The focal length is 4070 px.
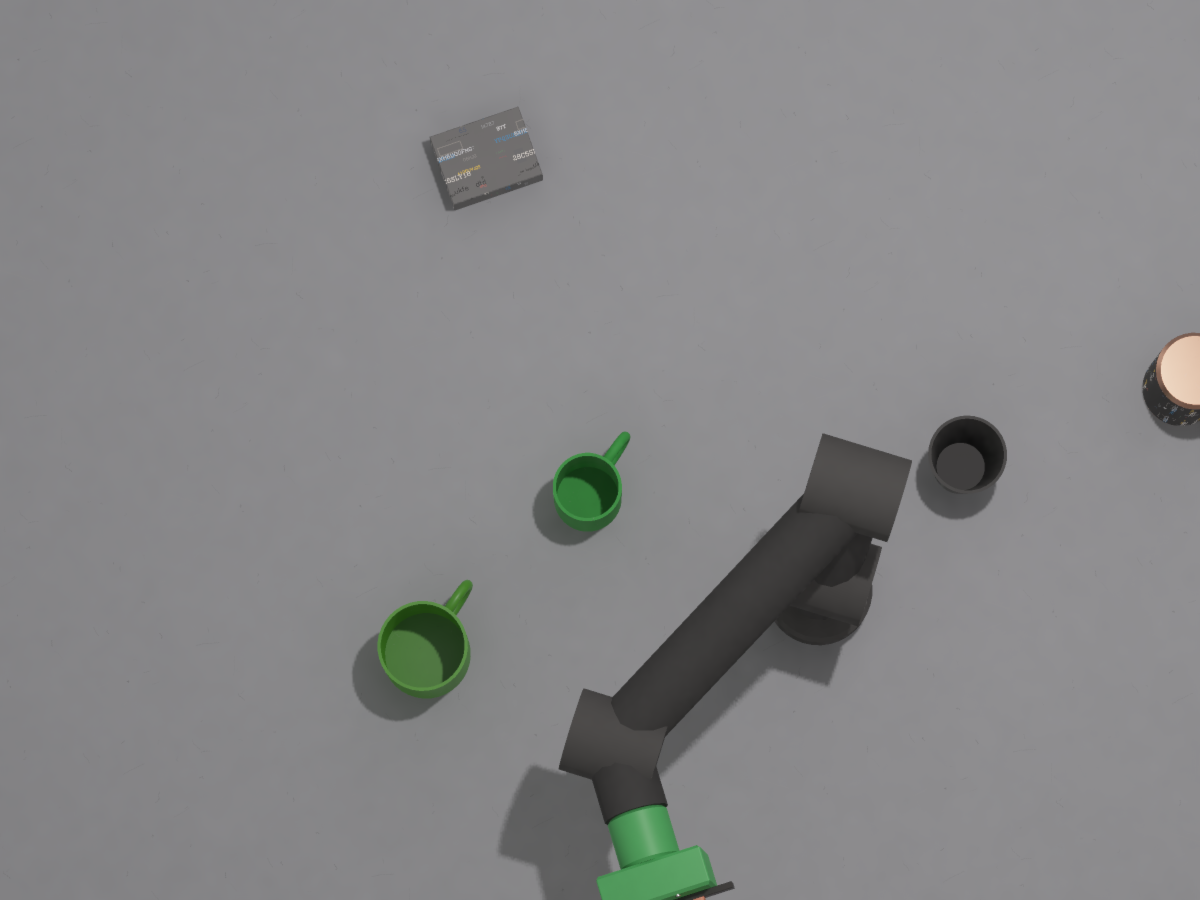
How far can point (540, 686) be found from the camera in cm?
392.9

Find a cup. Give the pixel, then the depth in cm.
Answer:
[967, 455], 395.7 cm

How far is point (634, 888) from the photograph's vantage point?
3.660m

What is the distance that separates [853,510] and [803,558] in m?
0.065

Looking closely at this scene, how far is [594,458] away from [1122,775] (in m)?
0.593

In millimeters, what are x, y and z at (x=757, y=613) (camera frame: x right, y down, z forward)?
(142, 147, 3660)

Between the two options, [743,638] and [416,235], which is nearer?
[743,638]

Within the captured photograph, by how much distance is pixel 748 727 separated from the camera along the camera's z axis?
392.2 centimetres

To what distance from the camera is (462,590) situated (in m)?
3.873

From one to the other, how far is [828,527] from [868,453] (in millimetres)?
75

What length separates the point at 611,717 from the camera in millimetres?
3693

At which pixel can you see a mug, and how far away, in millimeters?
(426,646), 3931 millimeters

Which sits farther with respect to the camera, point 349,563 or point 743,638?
point 349,563

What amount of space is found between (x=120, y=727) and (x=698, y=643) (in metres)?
0.614

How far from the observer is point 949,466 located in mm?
3956

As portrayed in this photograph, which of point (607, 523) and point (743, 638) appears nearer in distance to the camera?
point (743, 638)

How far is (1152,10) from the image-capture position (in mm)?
4028

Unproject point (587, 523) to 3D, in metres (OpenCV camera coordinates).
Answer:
(-0.012, 0.070, 3.892)

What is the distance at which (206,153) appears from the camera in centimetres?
400.9
